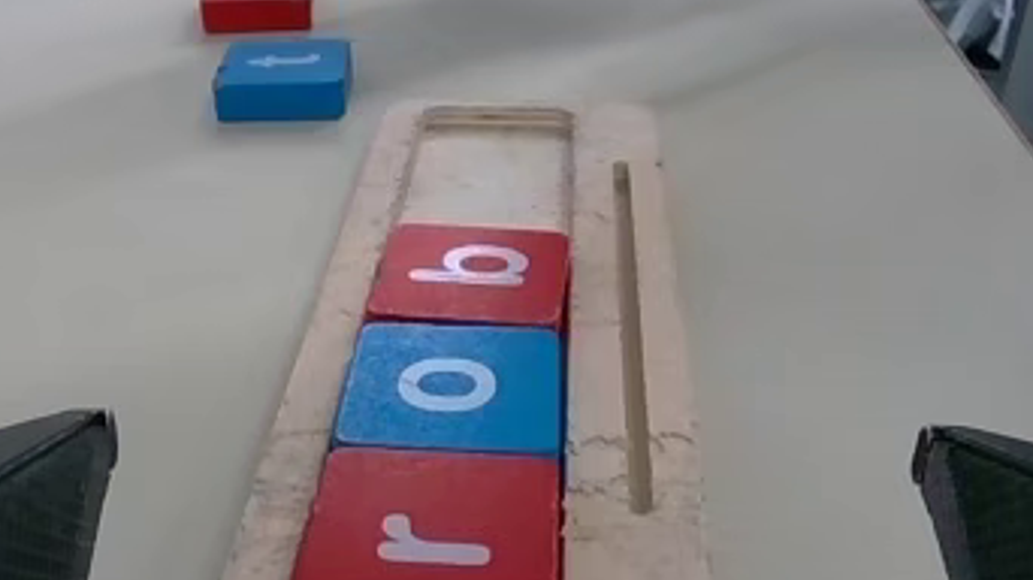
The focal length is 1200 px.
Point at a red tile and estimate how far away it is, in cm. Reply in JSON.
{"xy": [430, 554], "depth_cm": 13.3}
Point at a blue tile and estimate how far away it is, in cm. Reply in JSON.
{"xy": [430, 388], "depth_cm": 15.9}
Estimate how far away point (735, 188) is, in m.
0.23
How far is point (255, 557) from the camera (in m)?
0.14
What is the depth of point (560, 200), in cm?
21.8
